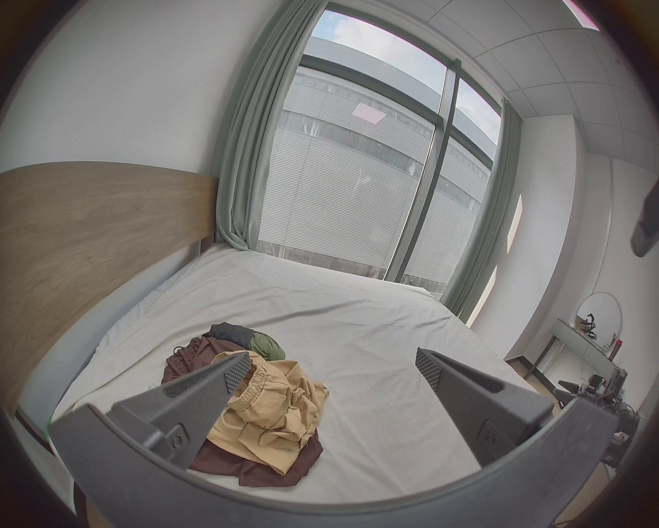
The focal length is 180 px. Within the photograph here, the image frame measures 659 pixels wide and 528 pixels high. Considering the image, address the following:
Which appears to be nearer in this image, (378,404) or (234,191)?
(378,404)

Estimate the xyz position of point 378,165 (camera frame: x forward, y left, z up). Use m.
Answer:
(1.377, -0.420, 0.841)

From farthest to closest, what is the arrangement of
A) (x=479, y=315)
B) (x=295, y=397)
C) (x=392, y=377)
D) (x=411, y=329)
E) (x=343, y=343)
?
(x=479, y=315) → (x=411, y=329) → (x=343, y=343) → (x=392, y=377) → (x=295, y=397)

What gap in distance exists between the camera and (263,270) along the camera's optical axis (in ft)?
3.471

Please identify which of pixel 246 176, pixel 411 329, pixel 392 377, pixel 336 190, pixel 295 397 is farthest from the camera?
pixel 336 190

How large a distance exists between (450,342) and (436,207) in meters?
1.209

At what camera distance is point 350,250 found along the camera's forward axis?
1.594 m

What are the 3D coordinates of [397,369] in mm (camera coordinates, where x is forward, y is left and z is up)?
(602, -264, -405)

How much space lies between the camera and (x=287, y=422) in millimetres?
286

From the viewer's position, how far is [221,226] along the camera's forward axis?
3.561ft

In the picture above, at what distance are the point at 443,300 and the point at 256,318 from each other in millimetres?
1940

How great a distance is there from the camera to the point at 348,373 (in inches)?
21.17

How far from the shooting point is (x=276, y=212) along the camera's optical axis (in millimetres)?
1352

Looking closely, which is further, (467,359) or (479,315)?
(479,315)

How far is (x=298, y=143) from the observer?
1.201m

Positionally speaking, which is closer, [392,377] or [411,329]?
[392,377]

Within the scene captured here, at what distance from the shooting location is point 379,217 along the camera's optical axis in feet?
5.059

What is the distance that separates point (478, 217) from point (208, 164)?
2.423 meters

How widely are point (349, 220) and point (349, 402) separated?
1318 mm

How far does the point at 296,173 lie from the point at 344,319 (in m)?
1.116

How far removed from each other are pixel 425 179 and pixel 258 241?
62.28 inches

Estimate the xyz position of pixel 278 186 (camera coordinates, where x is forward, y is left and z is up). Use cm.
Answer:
(129.2, 39.4, 59.9)

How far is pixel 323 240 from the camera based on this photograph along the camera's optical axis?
151.0 cm
